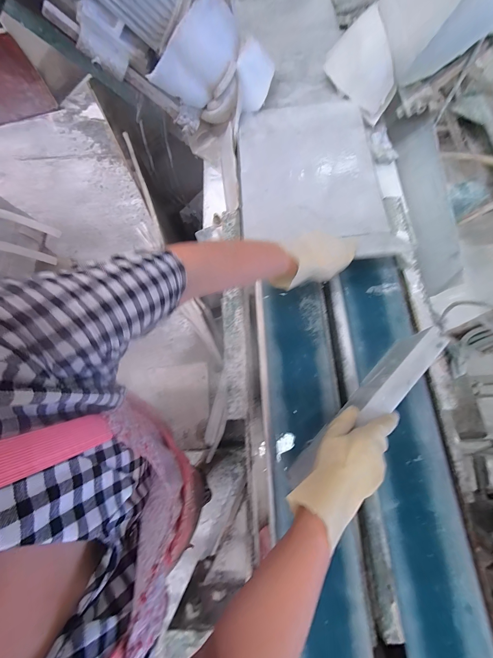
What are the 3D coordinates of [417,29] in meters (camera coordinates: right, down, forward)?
(0.361, -0.633, 0.555)

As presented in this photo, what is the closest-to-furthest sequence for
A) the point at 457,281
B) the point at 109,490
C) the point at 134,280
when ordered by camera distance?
the point at 109,490 < the point at 134,280 < the point at 457,281

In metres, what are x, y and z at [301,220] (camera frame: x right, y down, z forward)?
(0.121, -0.240, 0.580)

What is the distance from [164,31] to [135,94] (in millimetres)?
239

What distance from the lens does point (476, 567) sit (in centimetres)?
37.5

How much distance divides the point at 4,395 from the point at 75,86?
2.747m

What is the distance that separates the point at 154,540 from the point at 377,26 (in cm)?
102.2

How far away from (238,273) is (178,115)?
1.995ft

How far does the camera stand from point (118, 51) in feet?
1.889

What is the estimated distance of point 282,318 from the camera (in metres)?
0.513

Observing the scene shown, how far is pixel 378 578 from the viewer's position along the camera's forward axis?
390 millimetres

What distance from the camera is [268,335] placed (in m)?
0.504

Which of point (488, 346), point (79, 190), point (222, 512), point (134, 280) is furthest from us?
point (79, 190)

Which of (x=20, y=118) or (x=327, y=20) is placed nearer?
(x=327, y=20)

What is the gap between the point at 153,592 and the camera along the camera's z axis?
0.208 meters

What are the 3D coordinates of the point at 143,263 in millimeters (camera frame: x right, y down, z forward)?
(-97, -61, 247)

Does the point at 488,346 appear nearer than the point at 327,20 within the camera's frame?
Yes

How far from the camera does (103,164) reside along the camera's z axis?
1.753 meters

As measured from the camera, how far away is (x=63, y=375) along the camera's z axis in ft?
0.622

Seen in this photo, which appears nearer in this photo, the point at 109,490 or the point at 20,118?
the point at 109,490

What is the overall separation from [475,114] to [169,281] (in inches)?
85.18

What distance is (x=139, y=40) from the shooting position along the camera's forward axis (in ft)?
1.970

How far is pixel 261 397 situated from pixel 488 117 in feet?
6.834
